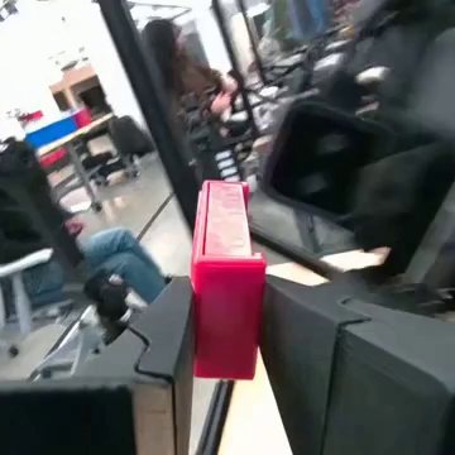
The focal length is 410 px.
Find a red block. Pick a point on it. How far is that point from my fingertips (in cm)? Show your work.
Where the fingertips would meet: at (230, 296), depth ≈ 10.9 cm
Red block: at (228, 331), depth ≈ 9.6 cm
Ahead = object depth - fingertip depth = 9.6 - 10.9 = -1.3 cm
Right of the fingertips ≈ -0.2 cm
Down from the fingertips ≈ 0.6 cm
Distance = √(ahead² + right² + down²) = √((-1.3)² + (-0.2)² + 0.6²) = 1.4 cm
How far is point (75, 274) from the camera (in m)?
0.768
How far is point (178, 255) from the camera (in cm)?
306.6
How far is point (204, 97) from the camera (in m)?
2.074
